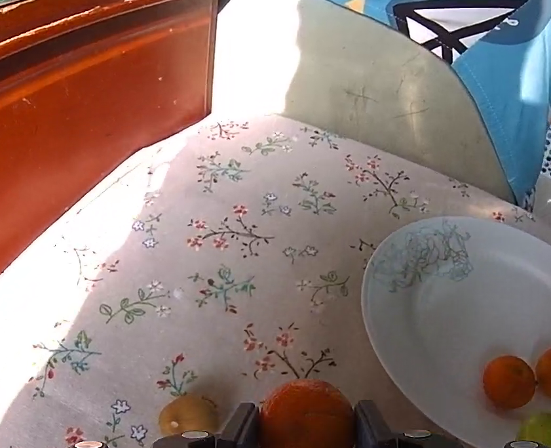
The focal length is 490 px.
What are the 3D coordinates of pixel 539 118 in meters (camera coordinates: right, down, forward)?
(0.216, -0.095, 0.360)

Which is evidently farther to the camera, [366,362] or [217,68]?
[217,68]

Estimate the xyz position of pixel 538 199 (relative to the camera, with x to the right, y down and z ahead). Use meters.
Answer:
(0.662, -0.081, 1.117)

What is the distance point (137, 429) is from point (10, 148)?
193 mm

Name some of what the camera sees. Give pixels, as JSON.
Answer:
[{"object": "green fruit", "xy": [550, 433]}]

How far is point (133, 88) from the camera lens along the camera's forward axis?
374 mm

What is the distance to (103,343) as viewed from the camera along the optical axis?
265 millimetres

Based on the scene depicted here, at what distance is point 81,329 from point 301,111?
29.4 cm

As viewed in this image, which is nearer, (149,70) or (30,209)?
(30,209)

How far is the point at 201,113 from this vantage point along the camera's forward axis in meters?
0.480

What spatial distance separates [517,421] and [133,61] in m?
0.365

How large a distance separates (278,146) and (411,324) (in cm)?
21.3

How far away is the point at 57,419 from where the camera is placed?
0.223 metres

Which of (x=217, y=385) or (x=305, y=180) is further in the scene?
(x=305, y=180)

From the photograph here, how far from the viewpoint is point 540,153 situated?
0.383 meters

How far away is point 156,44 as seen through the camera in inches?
14.75

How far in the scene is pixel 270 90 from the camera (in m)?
0.471

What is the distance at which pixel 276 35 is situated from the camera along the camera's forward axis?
0.438 meters
